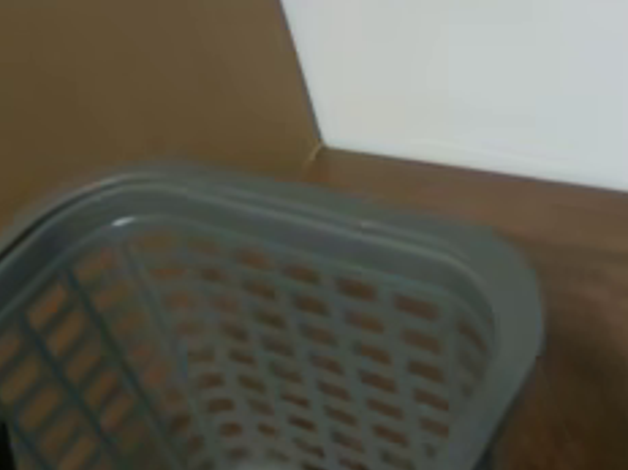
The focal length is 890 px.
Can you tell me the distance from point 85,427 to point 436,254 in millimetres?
258

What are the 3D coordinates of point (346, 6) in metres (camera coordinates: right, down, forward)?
(0.031, -0.213, 0.809)

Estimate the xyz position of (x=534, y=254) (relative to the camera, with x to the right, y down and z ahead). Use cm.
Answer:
(19.2, 1.6, 76.2)

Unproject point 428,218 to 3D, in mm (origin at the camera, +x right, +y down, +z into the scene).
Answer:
(54, -8, 412)

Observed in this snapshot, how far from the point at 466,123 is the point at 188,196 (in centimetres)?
41.7

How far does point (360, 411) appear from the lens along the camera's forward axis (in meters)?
0.518

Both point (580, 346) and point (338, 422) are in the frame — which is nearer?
point (338, 422)

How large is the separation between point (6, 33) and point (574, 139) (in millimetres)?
479

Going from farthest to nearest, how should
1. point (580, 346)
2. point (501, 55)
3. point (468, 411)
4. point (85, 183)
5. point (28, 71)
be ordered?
point (501, 55), point (580, 346), point (28, 71), point (85, 183), point (468, 411)

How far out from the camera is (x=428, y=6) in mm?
763

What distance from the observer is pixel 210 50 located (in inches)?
30.47

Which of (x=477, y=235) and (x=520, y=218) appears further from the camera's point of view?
(x=520, y=218)

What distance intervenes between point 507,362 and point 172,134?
483 mm

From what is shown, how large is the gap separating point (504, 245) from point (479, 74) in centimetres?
42.9

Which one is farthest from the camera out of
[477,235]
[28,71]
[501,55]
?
[501,55]

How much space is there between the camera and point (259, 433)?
603 mm

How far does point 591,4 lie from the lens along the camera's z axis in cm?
68.0

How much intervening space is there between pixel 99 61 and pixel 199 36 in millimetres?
113

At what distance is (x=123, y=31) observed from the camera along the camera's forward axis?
2.267ft

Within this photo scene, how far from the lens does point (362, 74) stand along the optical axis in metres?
0.855

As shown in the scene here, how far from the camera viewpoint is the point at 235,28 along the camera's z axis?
0.796 metres

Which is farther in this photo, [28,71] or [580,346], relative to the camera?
[580,346]

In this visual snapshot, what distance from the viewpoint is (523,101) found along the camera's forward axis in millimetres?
780
